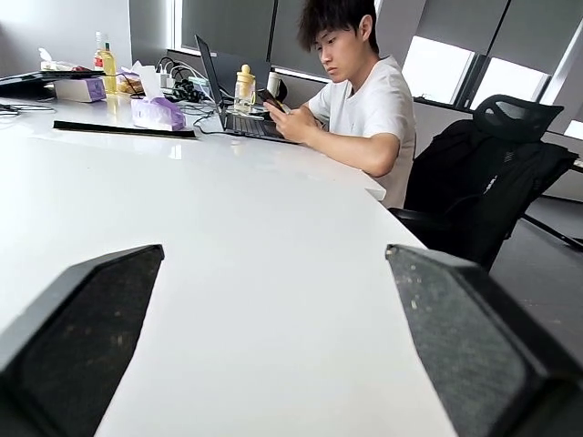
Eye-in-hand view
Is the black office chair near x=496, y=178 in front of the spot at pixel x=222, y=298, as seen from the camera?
No

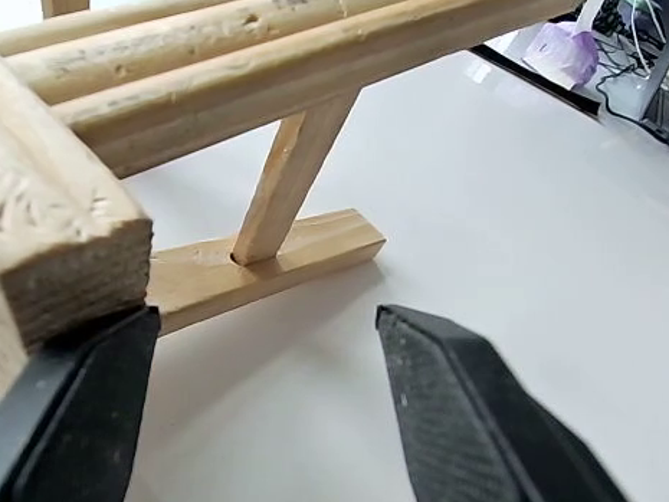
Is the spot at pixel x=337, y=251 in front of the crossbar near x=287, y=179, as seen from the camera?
No

